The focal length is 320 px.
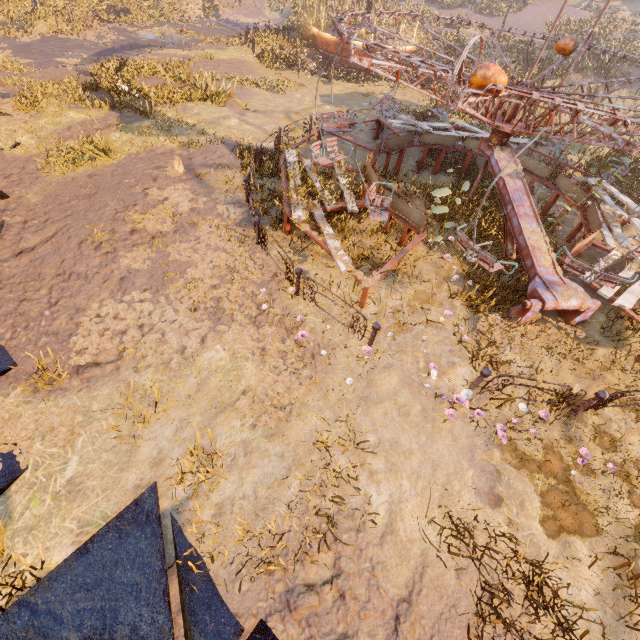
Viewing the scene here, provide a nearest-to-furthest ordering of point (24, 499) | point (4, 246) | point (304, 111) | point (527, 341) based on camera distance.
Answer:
point (24, 499), point (527, 341), point (4, 246), point (304, 111)

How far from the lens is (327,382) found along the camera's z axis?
5746 mm

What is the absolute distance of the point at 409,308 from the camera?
724cm

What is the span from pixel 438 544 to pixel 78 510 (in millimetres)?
4946

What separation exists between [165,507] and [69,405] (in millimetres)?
2424

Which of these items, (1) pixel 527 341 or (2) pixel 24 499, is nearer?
(2) pixel 24 499

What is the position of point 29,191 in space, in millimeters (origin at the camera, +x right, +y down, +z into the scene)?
(-8099, -3583, 8922)

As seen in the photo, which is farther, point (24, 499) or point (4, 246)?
point (4, 246)

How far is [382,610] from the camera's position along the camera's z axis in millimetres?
3889

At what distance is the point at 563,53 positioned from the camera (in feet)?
32.7

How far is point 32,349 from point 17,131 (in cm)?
955

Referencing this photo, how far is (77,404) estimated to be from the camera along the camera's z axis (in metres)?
5.31

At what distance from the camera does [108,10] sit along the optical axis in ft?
81.9

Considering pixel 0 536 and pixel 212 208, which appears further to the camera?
pixel 212 208

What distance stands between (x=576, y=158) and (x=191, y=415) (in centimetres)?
2025

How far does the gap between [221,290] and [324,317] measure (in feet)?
7.46

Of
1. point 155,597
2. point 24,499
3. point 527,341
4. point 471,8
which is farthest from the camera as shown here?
point 471,8

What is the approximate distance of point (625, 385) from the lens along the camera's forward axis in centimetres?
655

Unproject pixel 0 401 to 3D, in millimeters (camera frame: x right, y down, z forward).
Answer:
(-5152, 1314, 5160)

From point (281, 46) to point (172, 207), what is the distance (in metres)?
20.4

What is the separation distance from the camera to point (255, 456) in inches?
192

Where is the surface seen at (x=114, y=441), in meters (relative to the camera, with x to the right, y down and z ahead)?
(-3.22, 1.90, 5.02)

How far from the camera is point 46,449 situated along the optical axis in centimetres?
482
